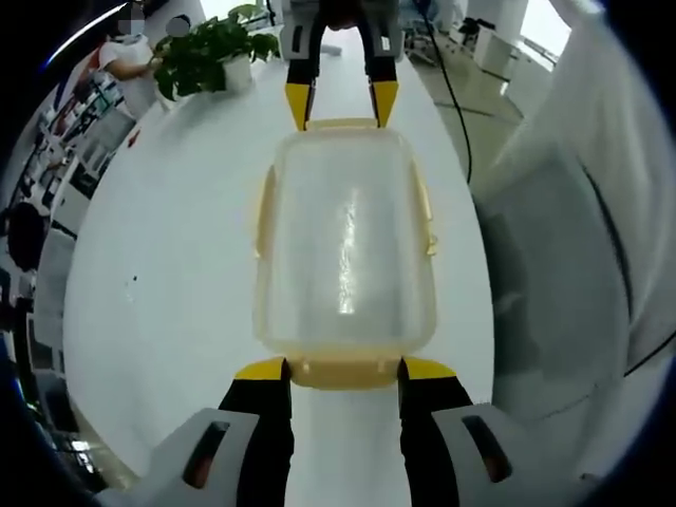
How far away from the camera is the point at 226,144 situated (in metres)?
0.379

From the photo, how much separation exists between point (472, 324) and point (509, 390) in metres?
0.121

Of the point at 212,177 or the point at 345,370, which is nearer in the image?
the point at 345,370

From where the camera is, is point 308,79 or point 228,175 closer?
point 308,79

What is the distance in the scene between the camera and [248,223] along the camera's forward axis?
0.305 m

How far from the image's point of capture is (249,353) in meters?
0.241

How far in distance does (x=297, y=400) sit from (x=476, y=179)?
5.281 feet

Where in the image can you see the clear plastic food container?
(344, 254)

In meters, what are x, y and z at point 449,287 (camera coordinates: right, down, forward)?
(0.133, 0.042, 0.258)

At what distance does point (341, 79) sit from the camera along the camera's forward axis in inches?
17.46

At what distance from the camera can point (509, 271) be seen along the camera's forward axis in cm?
25.8

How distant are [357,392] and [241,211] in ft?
0.970

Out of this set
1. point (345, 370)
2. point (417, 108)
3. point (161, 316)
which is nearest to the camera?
point (345, 370)

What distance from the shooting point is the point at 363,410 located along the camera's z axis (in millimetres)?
212

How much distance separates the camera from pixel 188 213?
1.057 feet

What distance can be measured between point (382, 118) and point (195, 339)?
13.72 inches

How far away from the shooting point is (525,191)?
221mm

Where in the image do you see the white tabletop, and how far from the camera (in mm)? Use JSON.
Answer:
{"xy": [169, 317], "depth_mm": 259}

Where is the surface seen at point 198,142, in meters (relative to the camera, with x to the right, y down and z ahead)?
(-0.342, -0.264, 0.398)
